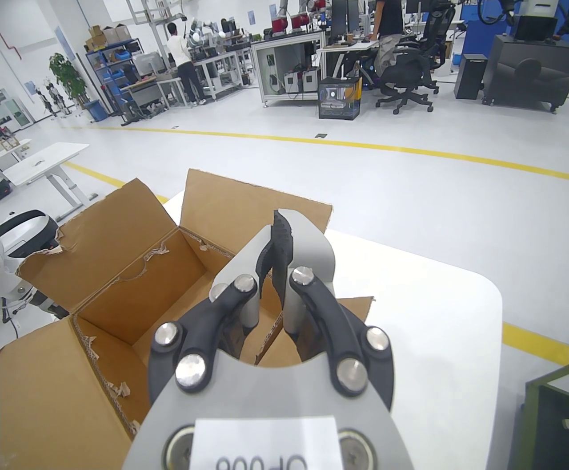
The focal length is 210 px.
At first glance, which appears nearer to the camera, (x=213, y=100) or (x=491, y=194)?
(x=491, y=194)

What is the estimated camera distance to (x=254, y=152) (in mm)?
2483

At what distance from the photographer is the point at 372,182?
1.724 metres

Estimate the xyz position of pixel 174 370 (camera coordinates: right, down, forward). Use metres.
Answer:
(-0.030, 0.043, 0.061)

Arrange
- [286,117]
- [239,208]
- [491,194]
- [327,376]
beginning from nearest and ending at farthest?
[327,376] < [239,208] < [491,194] < [286,117]

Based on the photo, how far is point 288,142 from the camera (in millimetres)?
2547

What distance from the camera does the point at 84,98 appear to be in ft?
14.986

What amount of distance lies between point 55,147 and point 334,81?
120.79 inches

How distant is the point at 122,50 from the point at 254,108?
348.1cm

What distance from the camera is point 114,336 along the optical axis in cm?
39.5

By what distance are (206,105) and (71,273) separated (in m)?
5.143

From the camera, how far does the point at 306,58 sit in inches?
127.66

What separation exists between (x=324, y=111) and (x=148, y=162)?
2.468 m

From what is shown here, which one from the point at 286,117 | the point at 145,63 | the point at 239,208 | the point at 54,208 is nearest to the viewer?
the point at 239,208

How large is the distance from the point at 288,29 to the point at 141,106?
11.985ft

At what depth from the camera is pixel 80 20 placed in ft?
12.473

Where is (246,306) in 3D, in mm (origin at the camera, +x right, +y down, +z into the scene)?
(-13, 33, 85)

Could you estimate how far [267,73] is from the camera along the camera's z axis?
340.4 cm

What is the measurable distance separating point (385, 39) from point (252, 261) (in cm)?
345.8

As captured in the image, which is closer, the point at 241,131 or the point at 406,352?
the point at 406,352

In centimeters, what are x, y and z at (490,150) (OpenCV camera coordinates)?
(195.1, -67.7, 177.9)

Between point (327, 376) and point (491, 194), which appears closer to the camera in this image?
point (327, 376)

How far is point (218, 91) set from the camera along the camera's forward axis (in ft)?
15.483
